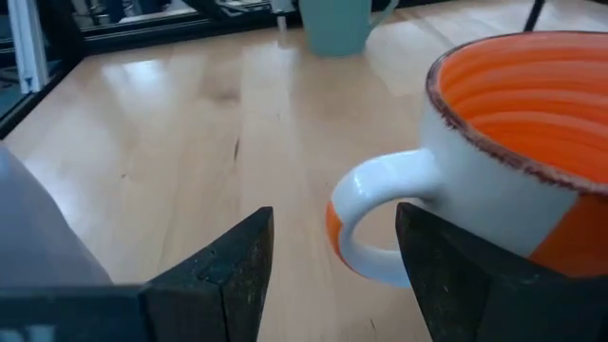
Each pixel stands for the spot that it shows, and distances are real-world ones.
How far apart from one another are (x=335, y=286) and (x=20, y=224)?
0.418ft

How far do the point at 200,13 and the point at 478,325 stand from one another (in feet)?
1.616

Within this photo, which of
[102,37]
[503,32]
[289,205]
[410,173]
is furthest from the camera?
[102,37]

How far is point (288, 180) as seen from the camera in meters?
0.213

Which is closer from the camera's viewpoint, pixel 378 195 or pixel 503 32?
pixel 378 195

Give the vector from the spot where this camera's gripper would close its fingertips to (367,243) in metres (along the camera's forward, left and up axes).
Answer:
(0.060, -0.025, -0.022)

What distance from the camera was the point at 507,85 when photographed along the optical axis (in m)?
0.113

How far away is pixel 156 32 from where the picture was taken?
444mm

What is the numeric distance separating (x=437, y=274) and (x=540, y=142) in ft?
0.268

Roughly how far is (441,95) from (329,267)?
0.108m

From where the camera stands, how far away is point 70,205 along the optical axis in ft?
0.708

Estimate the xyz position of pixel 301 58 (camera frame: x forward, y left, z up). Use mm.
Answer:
(367, 1, 134)

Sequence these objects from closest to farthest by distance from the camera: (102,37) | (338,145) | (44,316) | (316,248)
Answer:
(44,316) < (316,248) < (338,145) < (102,37)

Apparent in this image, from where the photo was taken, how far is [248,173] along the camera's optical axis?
0.223m

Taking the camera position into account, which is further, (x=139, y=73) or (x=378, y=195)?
(x=139, y=73)

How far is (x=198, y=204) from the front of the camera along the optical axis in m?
0.204

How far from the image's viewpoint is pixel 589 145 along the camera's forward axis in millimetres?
113

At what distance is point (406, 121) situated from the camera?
25.3cm

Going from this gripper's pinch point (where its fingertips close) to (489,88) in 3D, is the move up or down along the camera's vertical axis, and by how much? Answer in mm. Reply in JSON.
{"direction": "up", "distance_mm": 49}

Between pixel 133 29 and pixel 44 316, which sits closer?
pixel 44 316

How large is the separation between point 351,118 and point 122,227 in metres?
0.189

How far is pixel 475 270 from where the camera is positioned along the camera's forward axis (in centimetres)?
6.5

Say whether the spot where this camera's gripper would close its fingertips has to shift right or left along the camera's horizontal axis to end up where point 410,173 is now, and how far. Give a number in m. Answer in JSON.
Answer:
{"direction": "right", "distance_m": 0.019}

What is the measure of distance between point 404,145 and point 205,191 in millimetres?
147

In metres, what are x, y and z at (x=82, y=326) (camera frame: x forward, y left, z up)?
(0.035, 0.025, -0.018)

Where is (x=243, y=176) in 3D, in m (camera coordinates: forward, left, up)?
(0.221, 0.042, -0.004)

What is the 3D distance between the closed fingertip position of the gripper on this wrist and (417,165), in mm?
38
